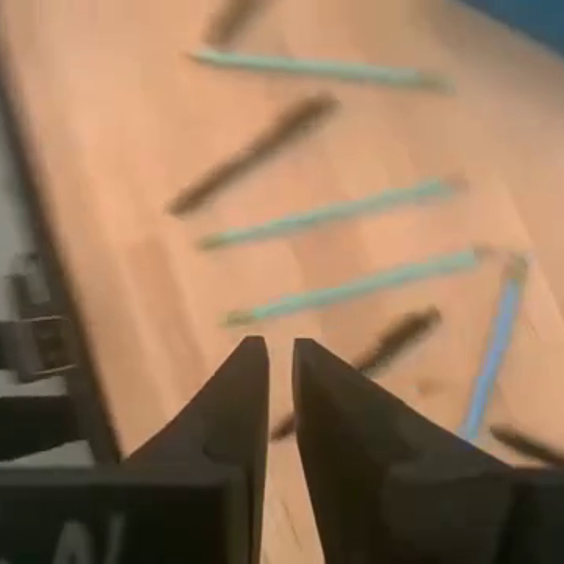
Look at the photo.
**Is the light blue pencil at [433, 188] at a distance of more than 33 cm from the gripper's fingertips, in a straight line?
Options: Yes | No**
No

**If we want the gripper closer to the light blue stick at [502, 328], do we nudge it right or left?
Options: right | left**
right

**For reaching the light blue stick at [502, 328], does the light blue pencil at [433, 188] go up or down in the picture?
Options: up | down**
down

